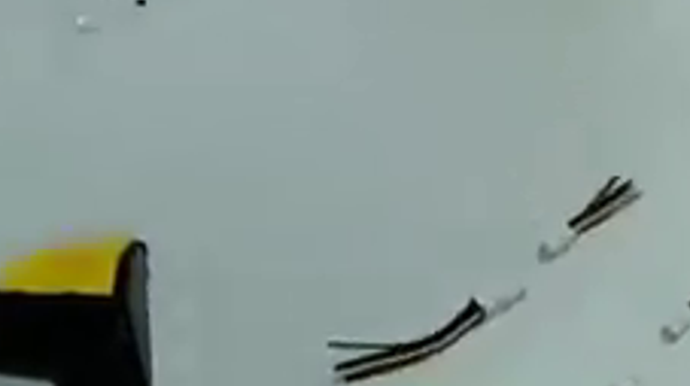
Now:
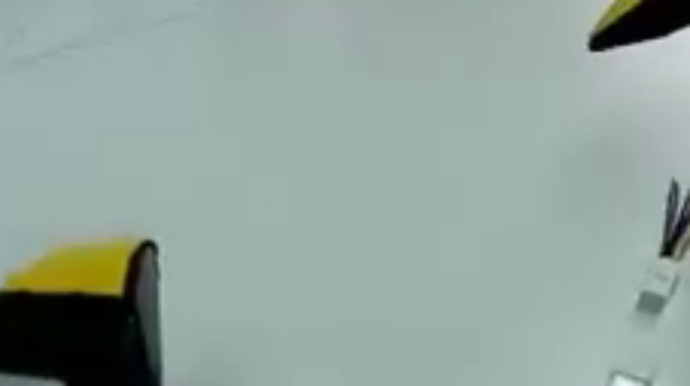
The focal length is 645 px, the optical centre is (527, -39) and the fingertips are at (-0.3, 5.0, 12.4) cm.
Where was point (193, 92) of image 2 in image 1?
[311, 49]
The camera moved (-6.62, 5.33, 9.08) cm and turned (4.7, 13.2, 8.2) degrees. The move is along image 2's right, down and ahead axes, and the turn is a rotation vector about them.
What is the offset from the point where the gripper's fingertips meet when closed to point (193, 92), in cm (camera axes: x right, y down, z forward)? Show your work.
In image 1: (311, 49)
Lens distortion: too large to triangulate
Depth by eye ≈ 27.3 cm
Right of the camera ≈ -16.0 cm
Down from the camera ≈ 6.3 cm
From the fingertips = (right, down, depth) - fingertips = (-16.0, 6.3, 27.3) - (-0.3, 5.0, 12.4) = (-15.7, 1.3, 14.9) cm
Between the fingers? no
